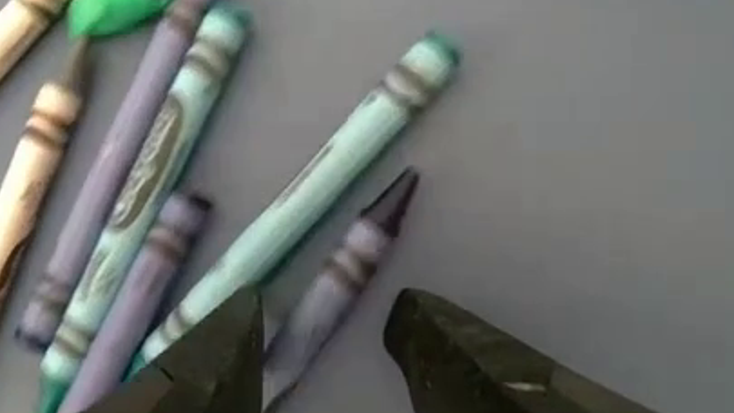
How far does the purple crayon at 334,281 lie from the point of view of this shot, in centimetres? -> Approximately 10.5cm.
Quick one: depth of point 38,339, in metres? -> Approximately 0.108m.
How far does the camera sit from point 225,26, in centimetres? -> Approximately 10.8cm.
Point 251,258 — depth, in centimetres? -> Approximately 10.6cm.
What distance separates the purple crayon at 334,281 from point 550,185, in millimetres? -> Approximately 41mm.
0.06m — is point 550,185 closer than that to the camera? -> Nope.
